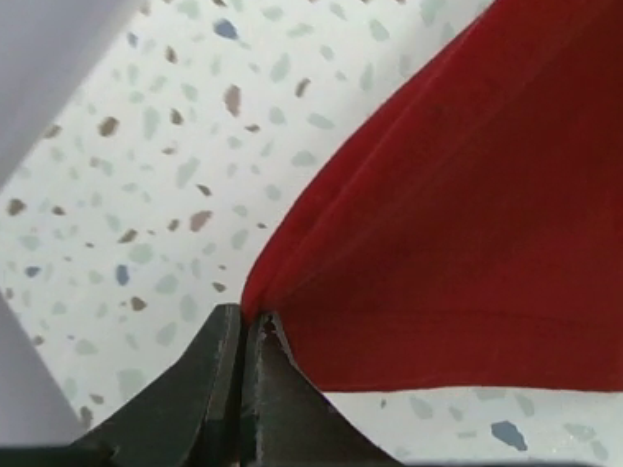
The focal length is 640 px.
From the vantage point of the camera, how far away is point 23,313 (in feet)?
1.728

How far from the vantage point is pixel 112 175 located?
0.495m

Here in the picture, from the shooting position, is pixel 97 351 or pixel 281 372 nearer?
pixel 281 372

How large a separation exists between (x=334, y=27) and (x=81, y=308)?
29.0cm

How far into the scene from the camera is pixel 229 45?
45.9 cm

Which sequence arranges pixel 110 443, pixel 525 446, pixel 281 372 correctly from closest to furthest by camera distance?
pixel 110 443, pixel 281 372, pixel 525 446

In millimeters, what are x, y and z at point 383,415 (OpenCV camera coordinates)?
(45, 113, 407)

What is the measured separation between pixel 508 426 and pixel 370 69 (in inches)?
9.22

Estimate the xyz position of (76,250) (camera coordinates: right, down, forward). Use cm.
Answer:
(-18.9, 1.4, 50.7)

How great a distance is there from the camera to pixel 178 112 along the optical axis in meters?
0.473

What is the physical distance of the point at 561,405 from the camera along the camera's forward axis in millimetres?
367

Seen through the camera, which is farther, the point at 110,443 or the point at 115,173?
the point at 115,173

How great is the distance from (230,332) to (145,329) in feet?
1.237

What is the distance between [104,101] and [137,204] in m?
0.091

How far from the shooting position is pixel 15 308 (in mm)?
532

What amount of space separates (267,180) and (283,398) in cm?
35.8

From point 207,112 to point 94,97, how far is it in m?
0.109

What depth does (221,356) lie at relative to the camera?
109mm

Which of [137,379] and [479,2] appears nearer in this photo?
[479,2]

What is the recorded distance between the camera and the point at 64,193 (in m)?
0.514

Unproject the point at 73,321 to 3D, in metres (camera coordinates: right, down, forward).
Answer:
(-0.191, 0.070, 0.505)

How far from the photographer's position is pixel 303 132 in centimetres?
43.4

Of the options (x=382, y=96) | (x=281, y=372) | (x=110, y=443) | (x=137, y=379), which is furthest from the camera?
(x=137, y=379)
